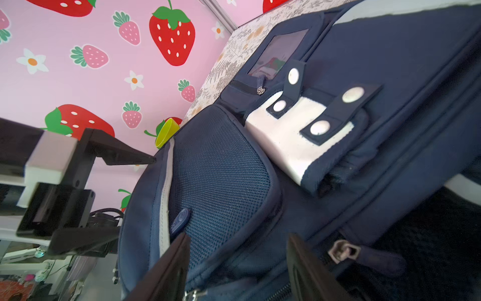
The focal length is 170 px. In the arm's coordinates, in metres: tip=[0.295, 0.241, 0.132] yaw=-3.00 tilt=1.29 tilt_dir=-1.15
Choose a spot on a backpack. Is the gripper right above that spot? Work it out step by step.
Backpack: pixel (338, 130)
Going straight down, the gripper lands at: (259, 249)
Error right in the picture: about 0.067 m
Error up in the picture: about 0.062 m
Picture right, in the arm's axes = (cos(yaw), sin(yaw)) = (cos(-3.00), sin(-3.00)) = (-0.990, -0.141)
Picture up, in the arm's axes = (-sin(yaw), cos(yaw)) = (0.141, -0.990)
Move = error right * picture right + error up * picture up = 0.067 * (-0.990, -0.141) + 0.062 * (0.141, -0.990) = (-0.058, -0.071) m
Goal = tip + move = (0.295, 0.241) + (-0.058, -0.071) = (0.237, 0.170) m
Length of the move = sqrt((-0.058)^2 + (-0.071)^2) = 0.092 m
Lined up (within 0.02 m)? 0.092 >= 0.02, so no
